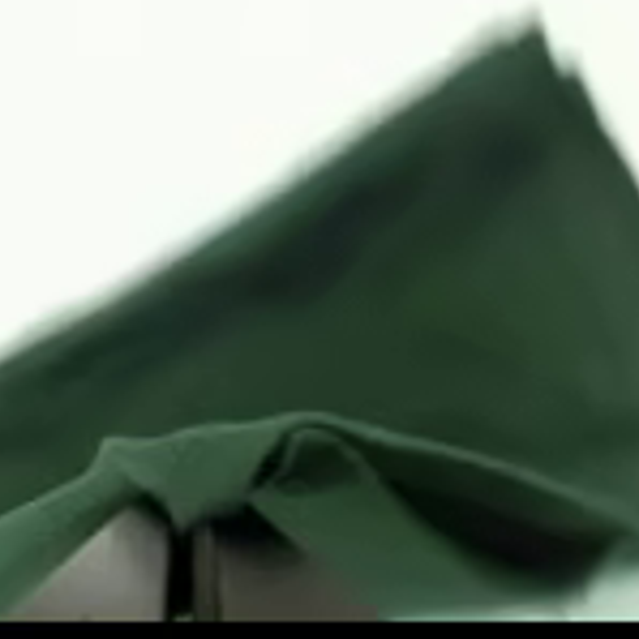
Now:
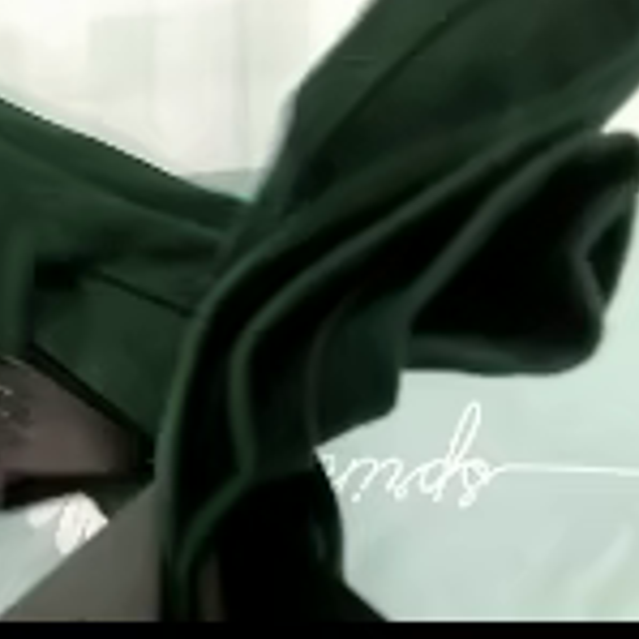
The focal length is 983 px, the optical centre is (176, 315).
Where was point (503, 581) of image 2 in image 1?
out of view
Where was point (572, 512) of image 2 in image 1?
out of view
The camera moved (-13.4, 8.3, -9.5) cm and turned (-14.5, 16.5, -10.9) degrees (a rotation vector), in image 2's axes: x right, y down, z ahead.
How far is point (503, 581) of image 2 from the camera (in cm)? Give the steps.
Match in image 1: out of view, so can't triangulate
Estimated depth ≈ 42.0 cm
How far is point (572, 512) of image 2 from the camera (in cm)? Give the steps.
Match in image 1: out of view, so can't triangulate
Estimated depth ≈ 40.5 cm
